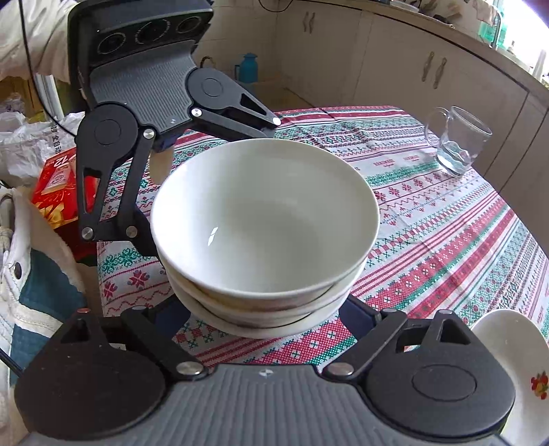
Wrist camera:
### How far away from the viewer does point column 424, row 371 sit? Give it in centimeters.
Approx. 5 cm.

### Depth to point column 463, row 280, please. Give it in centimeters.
Approx. 20 cm.

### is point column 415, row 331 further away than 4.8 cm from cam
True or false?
True.

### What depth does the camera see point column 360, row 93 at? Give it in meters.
Approx. 1.07 m.

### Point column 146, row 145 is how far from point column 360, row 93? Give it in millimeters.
Approx. 1260 mm.

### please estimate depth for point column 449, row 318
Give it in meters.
Approx. 0.08 m.

